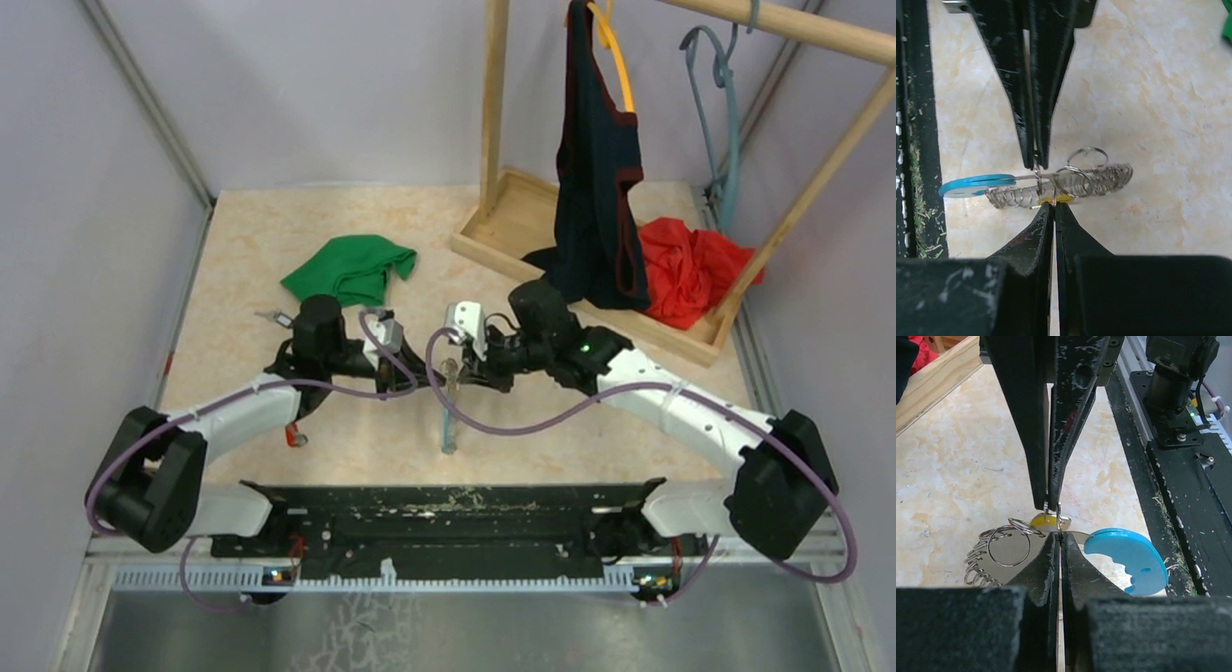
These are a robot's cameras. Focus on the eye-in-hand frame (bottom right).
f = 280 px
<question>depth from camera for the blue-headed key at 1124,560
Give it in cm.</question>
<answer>17.1 centimeters</answer>
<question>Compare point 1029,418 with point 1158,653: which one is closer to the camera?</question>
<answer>point 1158,653</answer>
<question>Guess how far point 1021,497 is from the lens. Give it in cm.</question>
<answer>36.0 centimeters</answer>
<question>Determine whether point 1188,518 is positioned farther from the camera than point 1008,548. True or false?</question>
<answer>true</answer>
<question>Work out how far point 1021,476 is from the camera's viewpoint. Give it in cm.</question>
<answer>38.0 centimeters</answer>
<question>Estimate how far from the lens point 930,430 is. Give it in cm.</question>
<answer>42.7 centimeters</answer>
